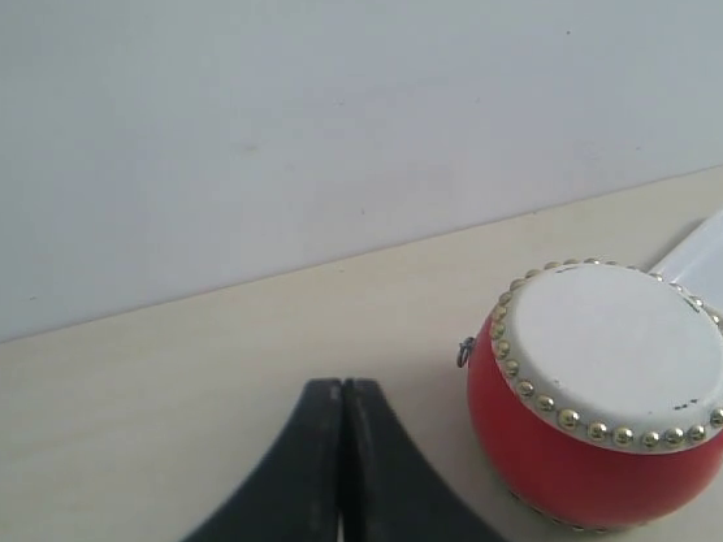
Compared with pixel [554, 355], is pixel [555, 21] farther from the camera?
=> Yes.
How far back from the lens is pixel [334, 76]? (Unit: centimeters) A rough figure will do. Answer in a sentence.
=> Pixel [334, 76] is at a depth of 43 cm.
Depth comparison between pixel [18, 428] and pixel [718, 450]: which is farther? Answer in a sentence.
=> Out of pixel [18, 428] and pixel [718, 450], the one further from the camera is pixel [18, 428].
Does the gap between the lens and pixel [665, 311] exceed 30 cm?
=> Yes.
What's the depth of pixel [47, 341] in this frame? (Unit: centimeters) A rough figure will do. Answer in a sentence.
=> Looking through the camera, pixel [47, 341] is about 48 cm away.
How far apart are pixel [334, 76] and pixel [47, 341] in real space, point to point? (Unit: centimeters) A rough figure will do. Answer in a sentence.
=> From pixel [334, 76] to pixel [47, 341] it is 29 cm.
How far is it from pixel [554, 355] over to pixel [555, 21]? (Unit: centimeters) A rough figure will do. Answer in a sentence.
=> The Euclidean distance from pixel [554, 355] to pixel [555, 21] measures 26 cm.
